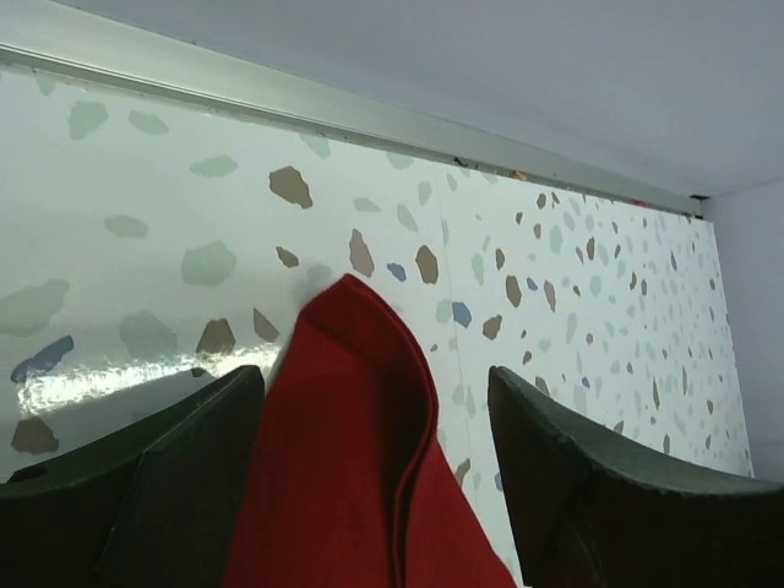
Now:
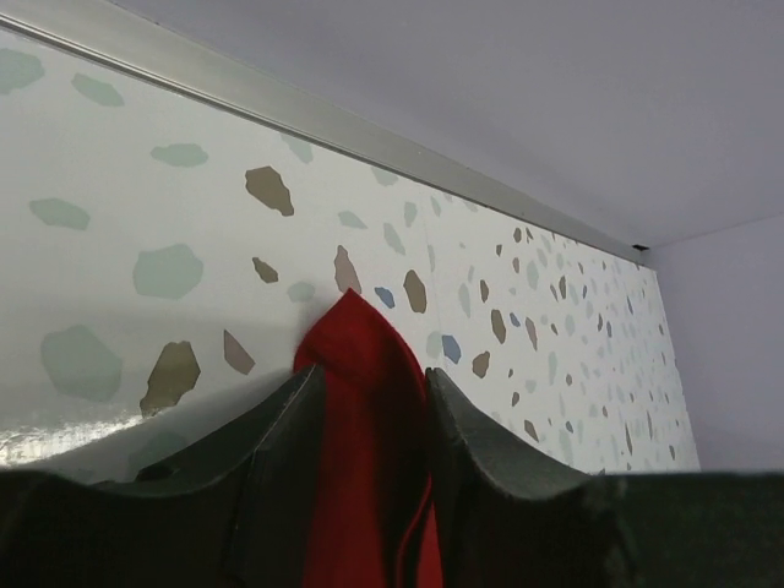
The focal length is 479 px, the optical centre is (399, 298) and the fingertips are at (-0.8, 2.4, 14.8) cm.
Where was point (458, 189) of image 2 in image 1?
[482, 158]
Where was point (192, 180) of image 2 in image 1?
[225, 187]
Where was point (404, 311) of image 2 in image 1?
[415, 283]
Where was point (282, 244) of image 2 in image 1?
[302, 233]
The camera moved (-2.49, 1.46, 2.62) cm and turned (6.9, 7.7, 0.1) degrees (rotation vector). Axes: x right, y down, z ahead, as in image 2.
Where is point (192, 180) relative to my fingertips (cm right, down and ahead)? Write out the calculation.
In image 1: (225, 187)
Lens distortion: small
Corrected for the turn = (225, 187) rotated by (-6.9, -7.7, -0.1) degrees = (152, 242)
Disparity in y = 242 - 180 = 62 px
Pixels from centre = 242 - 298 = -56 px
Depth = (focal length * move down - pixels from centre * move ahead) / disparity = (479 * 1.46 - (-56) * 2.62) / 62 = (699.34 - (-146.72)) / 62 = 846.06 / 62 = 13.6 cm
Right of the camera = (x - centre x) * depth / focal length = (192 - 399) * 13.6 / 479 = -5.9 cm
Down from the camera = (y - centre y) * depth / focal length = (180 - 298) * 13.6 / 479 = -3.4 cm
Offset = (right, down, depth) - fingertips = (-5.9, -3.4, 13.6) - (-0.8, 2.4, 14.8) = (-5.1, -5.8, -1.2) cm
Would the fingertips close on that exact spot? no
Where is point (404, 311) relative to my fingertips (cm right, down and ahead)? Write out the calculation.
In image 1: (415, 283)
Lens distortion: small
Corrected for the turn = (415, 283) rotated by (-6.9, -7.7, -0.1) degrees = (350, 341)
Disparity in x = 350 - 404 = -54 px
Pixels from centre = 350 - 399 = -49 px
Depth = (focal length * move right - pixels from centre * move ahead) / disparity = (479 * (-2.49) - (-49) * 2.62) / (-54) = (-1192.71 - (-128.38)) / (-54) = -1064.33 / (-54) = 19.7 cm
Right of the camera = (x - centre x) * depth / focal length = (404 - 399) * 19.7 / 479 = 0.2 cm
Down from the camera = (y - centre y) * depth / focal length = (311 - 298) * 19.7 / 479 = 0.5 cm
Offset = (right, down, depth) - fingertips = (0.2, 0.5, 19.7) - (-0.8, 2.4, 14.8) = (1.0, -1.9, 4.9) cm
Would the fingertips close on that exact spot? no
